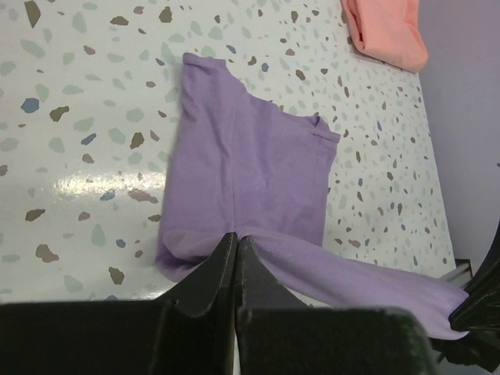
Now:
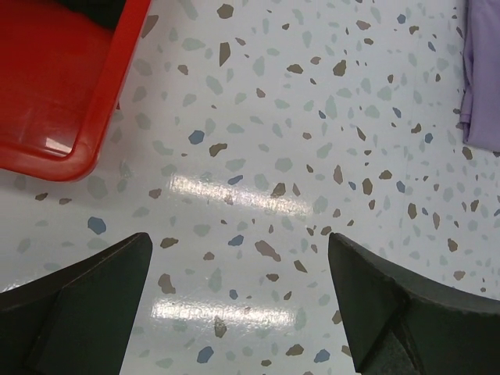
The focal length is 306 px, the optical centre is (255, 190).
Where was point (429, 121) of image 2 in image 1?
[262, 52]
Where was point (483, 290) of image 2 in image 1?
[337, 182]
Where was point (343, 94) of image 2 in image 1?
[176, 40]
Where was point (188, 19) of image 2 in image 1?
out of view
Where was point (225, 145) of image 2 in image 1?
[66, 108]
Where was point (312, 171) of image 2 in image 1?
[165, 116]
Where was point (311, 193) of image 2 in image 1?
[169, 135]
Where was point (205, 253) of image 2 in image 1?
[79, 214]
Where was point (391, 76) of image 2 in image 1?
[218, 16]
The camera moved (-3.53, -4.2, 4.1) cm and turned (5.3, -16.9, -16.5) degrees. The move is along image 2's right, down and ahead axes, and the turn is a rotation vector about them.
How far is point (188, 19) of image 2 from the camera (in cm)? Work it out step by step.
Match in image 1: out of view, so can't triangulate
Estimated depth ≈ 29.1 cm
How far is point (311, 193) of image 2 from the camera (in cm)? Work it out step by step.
Match in image 1: (169, 135)
Lens distortion: small
Corrected for the turn = (169, 135) rotated by (-5.3, 16.9, 16.5) degrees = (275, 156)
Disparity in y = 156 - 193 = -37 px
Pixels from centre = 156 - 190 = -34 px
Depth = (focal length · move down - pixels from centre · move ahead) / disparity = (306 · (-4.2) - (-34) · 4.1) / (-37) = (-1285.2 - (-139.4)) / (-37) = -1145.8 / (-37) = 31.0 cm
